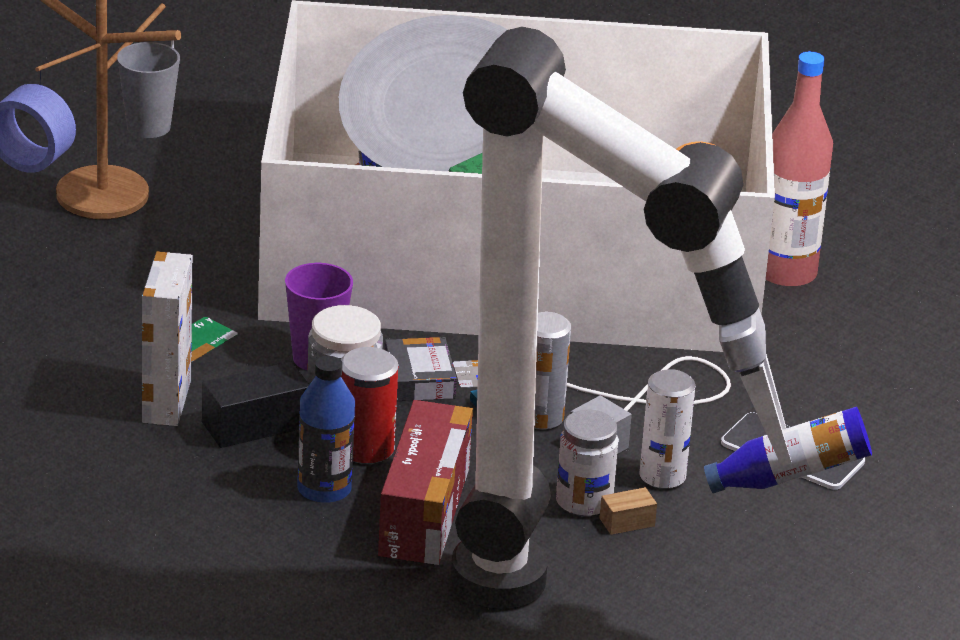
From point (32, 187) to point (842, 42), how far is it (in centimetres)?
116.9

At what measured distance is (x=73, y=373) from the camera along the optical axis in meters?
4.273

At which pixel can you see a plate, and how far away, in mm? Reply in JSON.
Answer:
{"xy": [416, 93], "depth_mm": 4496}

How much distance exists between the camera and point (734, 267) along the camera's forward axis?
3683mm

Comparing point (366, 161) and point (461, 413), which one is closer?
point (461, 413)

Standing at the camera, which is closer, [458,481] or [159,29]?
[458,481]

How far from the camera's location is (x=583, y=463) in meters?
4.043

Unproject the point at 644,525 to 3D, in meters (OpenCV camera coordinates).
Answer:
(0.183, 0.229, 4.073)

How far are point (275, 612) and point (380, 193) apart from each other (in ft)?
1.967

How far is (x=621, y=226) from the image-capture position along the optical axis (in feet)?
14.085

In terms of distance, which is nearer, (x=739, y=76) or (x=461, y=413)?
(x=461, y=413)

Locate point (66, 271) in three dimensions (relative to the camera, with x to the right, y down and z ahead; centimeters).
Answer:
(-50.4, -5.9, 445.6)

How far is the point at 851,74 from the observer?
4.971 m

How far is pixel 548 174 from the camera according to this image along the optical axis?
4702mm

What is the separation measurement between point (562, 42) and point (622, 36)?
3.00 inches

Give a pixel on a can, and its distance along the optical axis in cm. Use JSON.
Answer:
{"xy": [551, 369], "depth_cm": 417.6}

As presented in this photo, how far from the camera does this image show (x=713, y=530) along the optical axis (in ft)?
13.385

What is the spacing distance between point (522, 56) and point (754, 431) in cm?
78.4

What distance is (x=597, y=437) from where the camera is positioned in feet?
13.222
